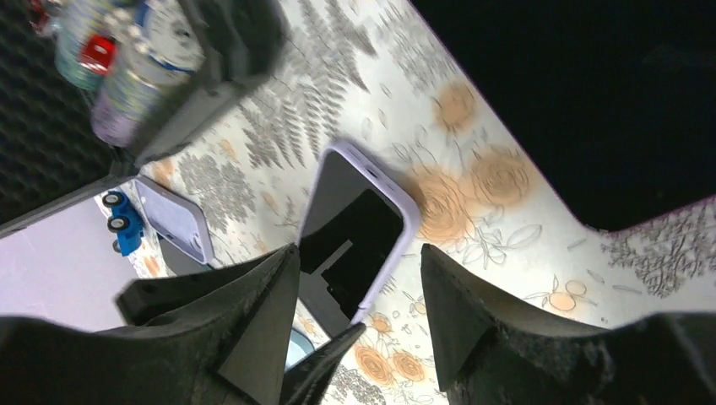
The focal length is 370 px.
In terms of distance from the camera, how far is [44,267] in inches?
27.98

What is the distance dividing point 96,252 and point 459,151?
86.5 cm

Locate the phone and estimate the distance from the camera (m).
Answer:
(350,232), 0.238 m

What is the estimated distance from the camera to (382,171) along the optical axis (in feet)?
0.697

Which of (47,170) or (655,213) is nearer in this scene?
(655,213)

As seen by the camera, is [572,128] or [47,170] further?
[47,170]

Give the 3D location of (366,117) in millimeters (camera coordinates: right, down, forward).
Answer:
(3, -50, 204)

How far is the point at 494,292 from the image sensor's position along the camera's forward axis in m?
0.094

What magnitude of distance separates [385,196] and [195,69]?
128 millimetres

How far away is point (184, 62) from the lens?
20.5cm

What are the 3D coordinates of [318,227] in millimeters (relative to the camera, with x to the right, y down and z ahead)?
(-30, 15, 259)

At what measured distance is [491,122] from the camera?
161 millimetres

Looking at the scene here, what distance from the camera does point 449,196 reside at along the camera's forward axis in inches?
7.49

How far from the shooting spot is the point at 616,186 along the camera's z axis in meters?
0.132

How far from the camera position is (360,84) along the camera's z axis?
0.197 m

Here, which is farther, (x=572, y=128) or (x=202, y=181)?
(x=202, y=181)

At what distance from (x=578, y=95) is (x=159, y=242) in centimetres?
53.9
